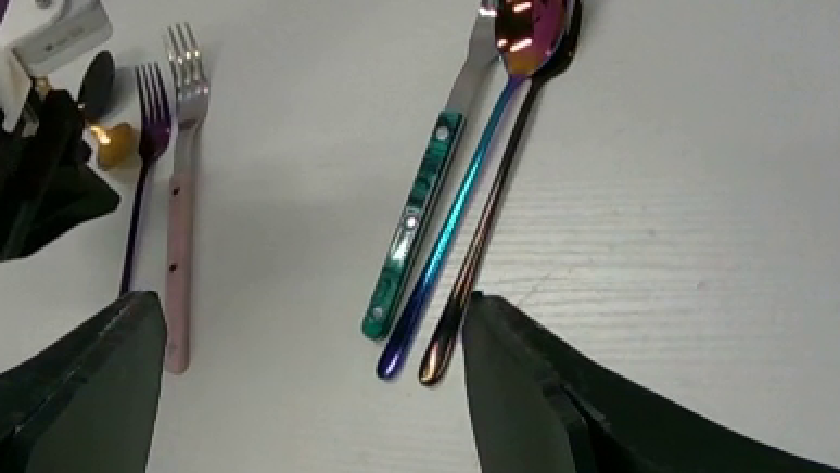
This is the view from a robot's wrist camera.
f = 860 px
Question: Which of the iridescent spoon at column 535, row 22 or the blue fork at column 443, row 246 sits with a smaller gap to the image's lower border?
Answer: The blue fork.

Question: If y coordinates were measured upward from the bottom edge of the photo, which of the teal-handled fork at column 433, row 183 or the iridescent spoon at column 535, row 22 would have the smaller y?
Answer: The teal-handled fork.

